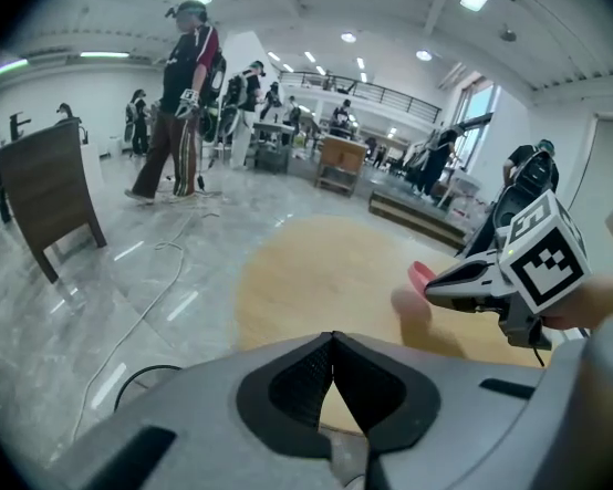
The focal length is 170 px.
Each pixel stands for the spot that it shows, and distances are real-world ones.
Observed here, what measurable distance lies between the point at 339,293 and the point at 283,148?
291.9cm

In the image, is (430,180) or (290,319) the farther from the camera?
(430,180)

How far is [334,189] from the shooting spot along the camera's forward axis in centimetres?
249.2

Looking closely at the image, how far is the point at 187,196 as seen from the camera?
142.6 centimetres

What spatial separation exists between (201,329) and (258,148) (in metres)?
3.064

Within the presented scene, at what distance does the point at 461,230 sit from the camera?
1.873 m

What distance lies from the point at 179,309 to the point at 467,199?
320.4 centimetres

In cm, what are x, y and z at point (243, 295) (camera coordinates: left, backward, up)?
(8.5, -21.6, -6.8)

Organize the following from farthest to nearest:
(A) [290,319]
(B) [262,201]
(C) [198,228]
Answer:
(B) [262,201], (C) [198,228], (A) [290,319]

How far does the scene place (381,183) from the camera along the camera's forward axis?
99.58 inches

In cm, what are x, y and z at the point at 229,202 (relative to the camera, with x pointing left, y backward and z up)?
(70.2, -146.3, 38.2)

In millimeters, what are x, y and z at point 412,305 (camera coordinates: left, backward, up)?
(-182, -247, -107)

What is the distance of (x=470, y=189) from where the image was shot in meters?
1.901

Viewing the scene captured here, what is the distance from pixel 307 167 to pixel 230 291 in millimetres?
2464

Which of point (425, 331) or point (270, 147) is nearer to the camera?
point (425, 331)

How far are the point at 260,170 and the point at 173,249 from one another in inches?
85.83

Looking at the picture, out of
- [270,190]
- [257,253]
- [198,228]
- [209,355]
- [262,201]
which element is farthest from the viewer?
[270,190]

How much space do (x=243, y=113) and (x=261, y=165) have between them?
3.265 feet

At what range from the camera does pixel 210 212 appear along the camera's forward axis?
1.258 metres

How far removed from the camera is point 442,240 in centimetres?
179.7

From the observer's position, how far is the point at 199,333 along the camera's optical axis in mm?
539

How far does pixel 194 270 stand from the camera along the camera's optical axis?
0.775m

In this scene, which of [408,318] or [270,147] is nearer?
[408,318]
